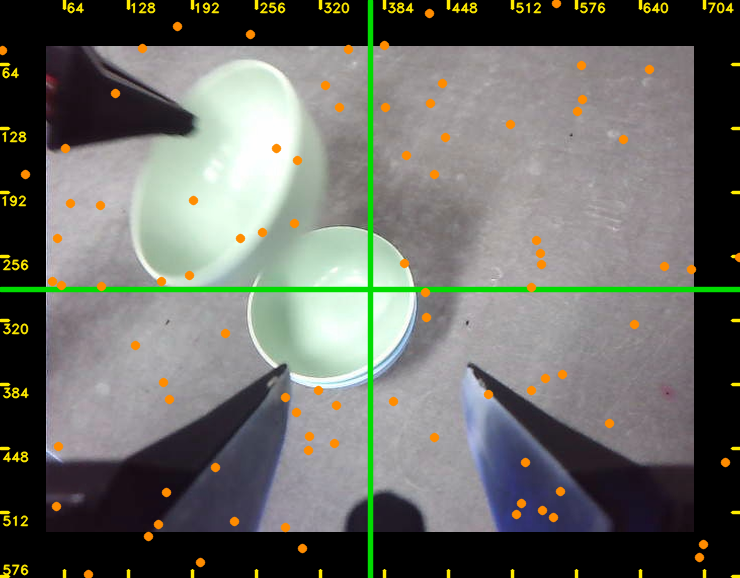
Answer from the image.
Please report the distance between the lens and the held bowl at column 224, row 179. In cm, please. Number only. 33.8
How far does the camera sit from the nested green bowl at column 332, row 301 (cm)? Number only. 42.7
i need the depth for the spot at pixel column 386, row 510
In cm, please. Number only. 33.1
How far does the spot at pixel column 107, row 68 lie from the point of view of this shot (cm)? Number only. 26.3
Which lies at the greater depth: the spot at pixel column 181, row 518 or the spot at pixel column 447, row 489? spot at pixel column 447, row 489
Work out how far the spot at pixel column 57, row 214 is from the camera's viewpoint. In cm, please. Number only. 57.2
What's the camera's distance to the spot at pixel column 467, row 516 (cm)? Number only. 33.5
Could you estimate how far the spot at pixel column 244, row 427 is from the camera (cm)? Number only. 9.4
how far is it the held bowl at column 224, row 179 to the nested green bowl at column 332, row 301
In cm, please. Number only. 14.7
